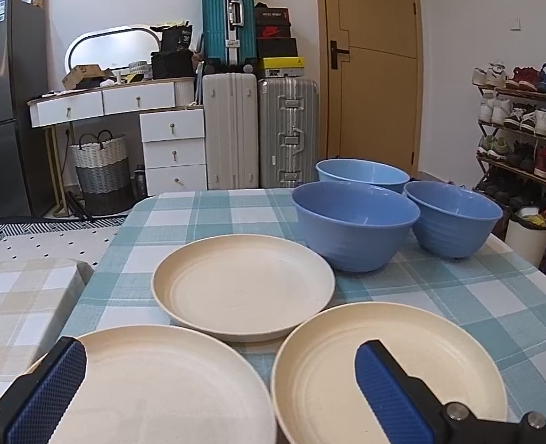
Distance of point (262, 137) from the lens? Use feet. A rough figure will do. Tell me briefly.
It's about 6 ft away.
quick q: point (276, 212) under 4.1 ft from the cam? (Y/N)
Y.
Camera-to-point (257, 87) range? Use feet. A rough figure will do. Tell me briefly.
Around 6 ft.
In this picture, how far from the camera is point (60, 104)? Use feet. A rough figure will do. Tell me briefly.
Looks like 5 ft.
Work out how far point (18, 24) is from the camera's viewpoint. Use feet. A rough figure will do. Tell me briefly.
4 ft, roughly.
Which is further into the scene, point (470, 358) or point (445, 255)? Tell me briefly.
It's point (445, 255).
